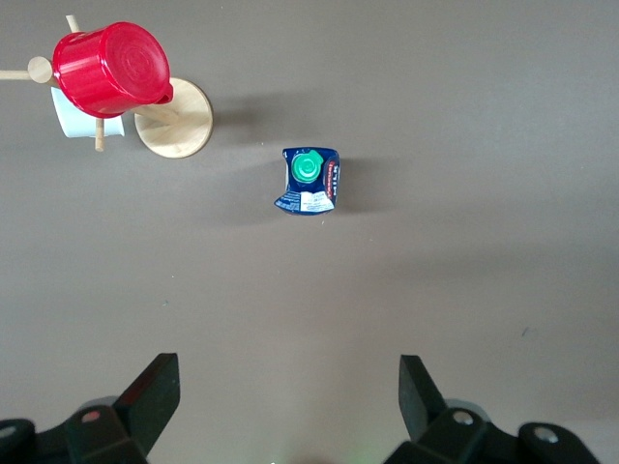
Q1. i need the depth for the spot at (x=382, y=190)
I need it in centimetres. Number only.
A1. 61.0

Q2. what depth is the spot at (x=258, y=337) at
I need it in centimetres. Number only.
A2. 66.0

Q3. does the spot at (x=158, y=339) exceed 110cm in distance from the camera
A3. no

